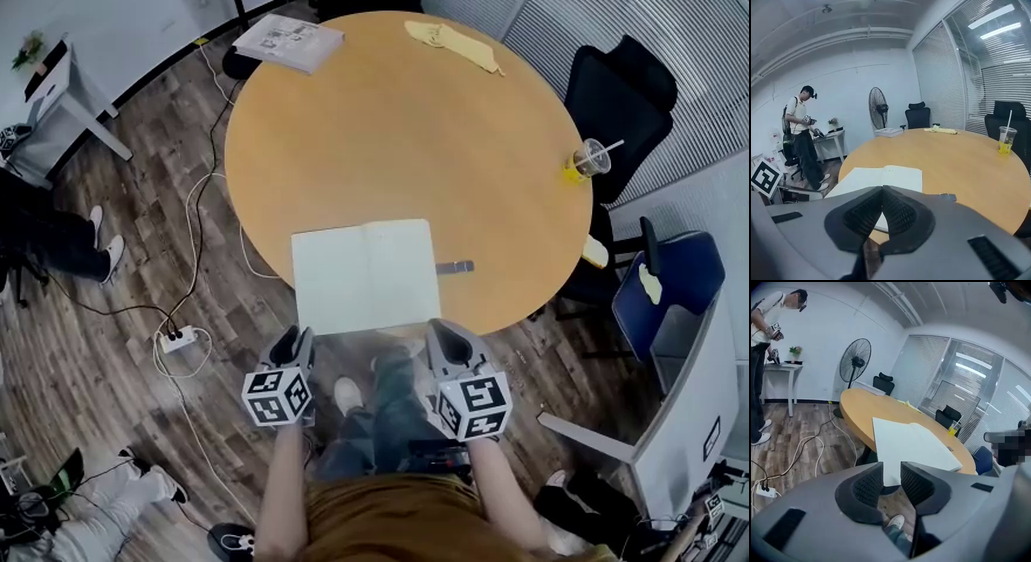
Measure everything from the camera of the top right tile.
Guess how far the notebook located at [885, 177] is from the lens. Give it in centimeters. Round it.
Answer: Its depth is about 29 centimeters.
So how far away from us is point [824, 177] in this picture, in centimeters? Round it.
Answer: Roughly 139 centimeters.
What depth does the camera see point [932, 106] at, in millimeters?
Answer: Roughly 1668 millimeters.
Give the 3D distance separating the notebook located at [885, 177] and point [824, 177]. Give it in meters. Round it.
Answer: That's roughly 1.74 meters.
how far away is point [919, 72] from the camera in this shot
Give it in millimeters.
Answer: I'd estimate 1700 millimeters.
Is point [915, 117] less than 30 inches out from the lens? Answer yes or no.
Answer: no
